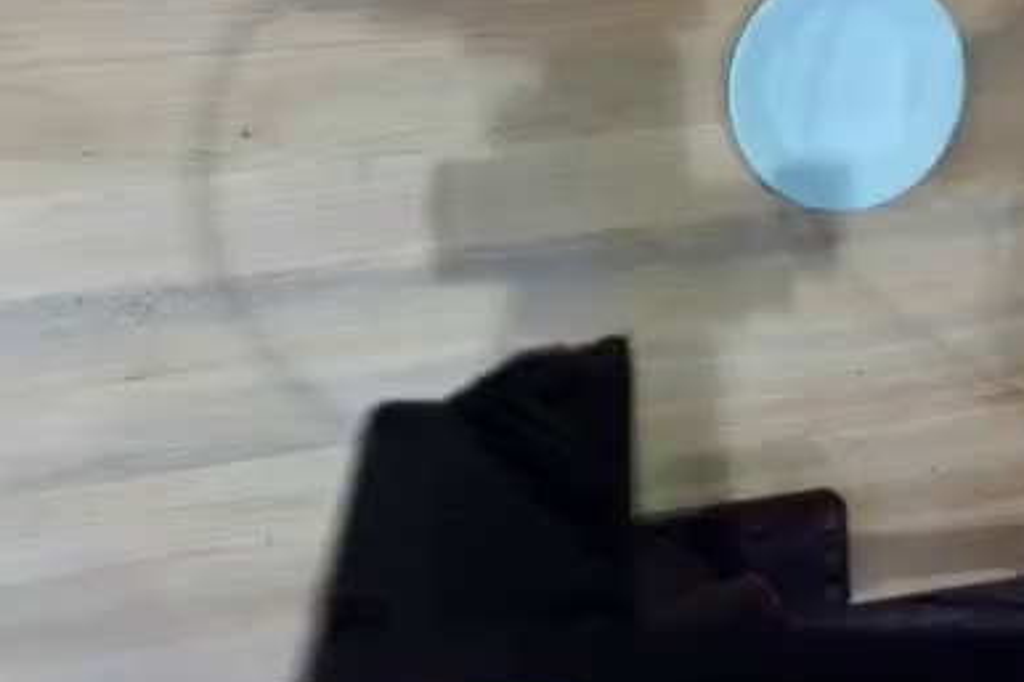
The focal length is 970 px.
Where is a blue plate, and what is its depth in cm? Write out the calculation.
Position in the image: (847, 83)
Edges: (725, 86), (964, 86)
Size in the image = 964 − 725 = 239 px
Real size ≈ 11.6 cm
Distance from the camera = focal length × real size ÷ size in the image = 970 × 11.6 ÷ 239 = 47.1 cm
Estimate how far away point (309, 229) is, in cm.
44.6
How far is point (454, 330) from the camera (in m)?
0.47
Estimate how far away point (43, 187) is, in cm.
42.7
